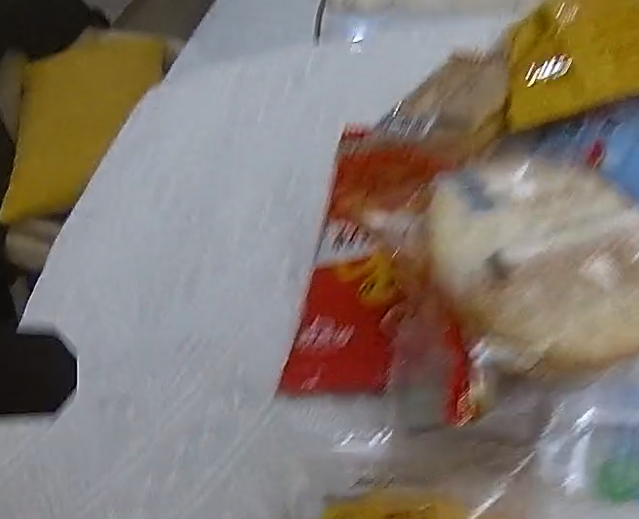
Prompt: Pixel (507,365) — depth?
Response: 19.1 centimetres

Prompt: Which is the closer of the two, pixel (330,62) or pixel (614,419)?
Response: pixel (614,419)

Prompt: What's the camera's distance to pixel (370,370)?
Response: 23.1 centimetres

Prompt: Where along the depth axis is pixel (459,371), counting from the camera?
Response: 17.8 centimetres

